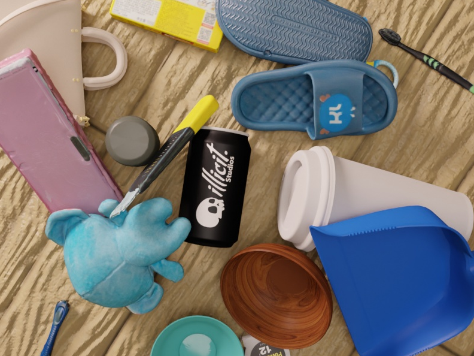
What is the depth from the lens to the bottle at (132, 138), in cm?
68.6
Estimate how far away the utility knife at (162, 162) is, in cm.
65.4
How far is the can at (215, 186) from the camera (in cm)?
70.4
